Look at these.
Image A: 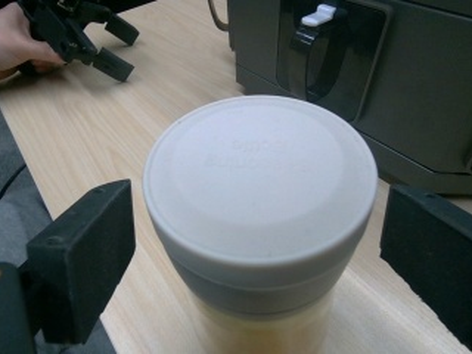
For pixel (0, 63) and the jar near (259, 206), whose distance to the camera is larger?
pixel (0, 63)

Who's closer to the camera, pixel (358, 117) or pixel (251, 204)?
pixel (251, 204)

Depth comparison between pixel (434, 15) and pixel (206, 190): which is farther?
pixel (434, 15)

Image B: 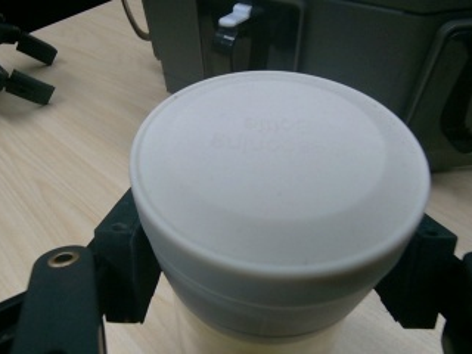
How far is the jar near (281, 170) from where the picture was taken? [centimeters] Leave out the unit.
6.5

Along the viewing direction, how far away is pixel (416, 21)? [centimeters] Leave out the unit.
15.6

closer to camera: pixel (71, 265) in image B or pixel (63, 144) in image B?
pixel (71, 265) in image B

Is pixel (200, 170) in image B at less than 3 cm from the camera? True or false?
False.

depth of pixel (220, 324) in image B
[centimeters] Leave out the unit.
6.8

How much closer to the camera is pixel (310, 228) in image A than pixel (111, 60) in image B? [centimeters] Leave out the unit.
28.4

